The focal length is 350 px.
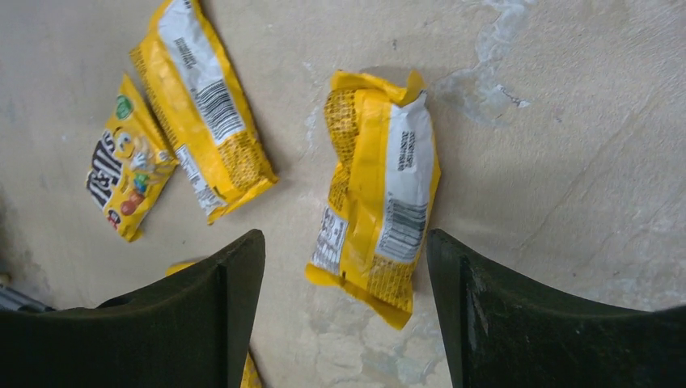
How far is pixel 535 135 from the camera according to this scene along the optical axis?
13.6cm

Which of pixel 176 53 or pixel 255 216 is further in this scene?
pixel 255 216

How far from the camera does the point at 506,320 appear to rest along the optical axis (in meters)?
0.076

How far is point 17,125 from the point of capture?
0.335 meters

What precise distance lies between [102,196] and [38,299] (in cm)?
34.3

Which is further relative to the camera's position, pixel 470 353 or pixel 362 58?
pixel 362 58

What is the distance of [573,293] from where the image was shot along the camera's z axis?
0.149 metres

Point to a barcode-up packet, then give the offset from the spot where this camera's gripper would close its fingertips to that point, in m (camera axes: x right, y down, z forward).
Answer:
[376,194], offset (0.013, -0.017, 0.000)

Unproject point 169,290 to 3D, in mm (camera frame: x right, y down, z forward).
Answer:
(-43, 22, 83)

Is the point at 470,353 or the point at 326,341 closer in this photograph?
the point at 470,353

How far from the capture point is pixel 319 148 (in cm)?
18.5

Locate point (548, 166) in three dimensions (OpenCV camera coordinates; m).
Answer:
(0.078, -0.013, 0.138)

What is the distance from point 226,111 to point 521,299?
0.166m

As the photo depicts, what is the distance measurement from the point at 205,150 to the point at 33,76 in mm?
224

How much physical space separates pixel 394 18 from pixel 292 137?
79 millimetres

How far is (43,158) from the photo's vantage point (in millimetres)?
333

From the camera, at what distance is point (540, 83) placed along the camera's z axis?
13.0 centimetres

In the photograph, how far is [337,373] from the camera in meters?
0.237
